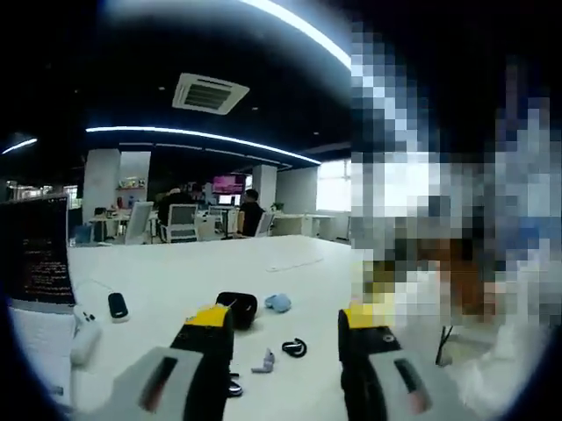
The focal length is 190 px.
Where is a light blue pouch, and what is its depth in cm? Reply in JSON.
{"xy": [278, 303], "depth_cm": 40.3}
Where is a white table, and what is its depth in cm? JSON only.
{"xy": [176, 276], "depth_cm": 52.9}
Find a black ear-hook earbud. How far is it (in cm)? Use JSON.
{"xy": [294, 347], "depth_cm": 26.5}
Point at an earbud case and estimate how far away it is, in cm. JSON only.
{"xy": [239, 308], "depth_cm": 34.7}
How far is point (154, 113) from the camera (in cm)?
224.5
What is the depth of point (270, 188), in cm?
658.4
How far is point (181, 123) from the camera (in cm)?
287.7
